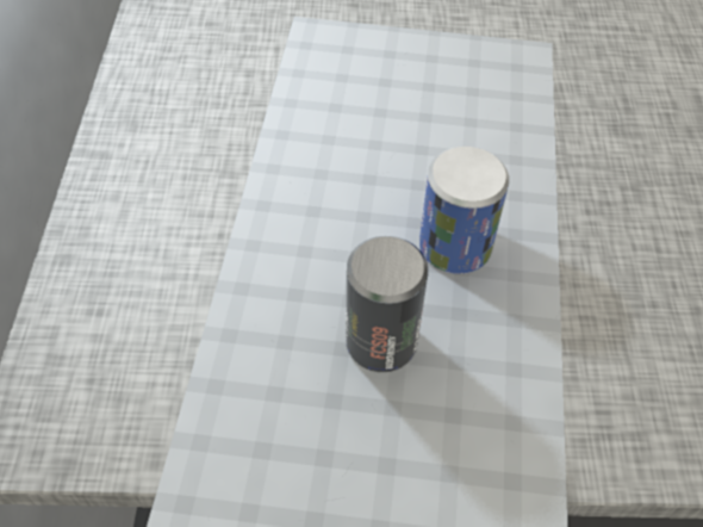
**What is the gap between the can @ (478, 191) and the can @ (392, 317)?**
Approx. 2.6 inches.

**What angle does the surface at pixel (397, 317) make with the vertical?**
Approx. 0°.

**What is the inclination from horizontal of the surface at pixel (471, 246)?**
Approx. 90°.

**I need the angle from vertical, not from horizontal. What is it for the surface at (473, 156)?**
Approx. 90°.

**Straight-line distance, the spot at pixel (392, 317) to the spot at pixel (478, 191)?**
Approx. 5.8 inches.

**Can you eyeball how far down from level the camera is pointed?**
Approx. 54°.

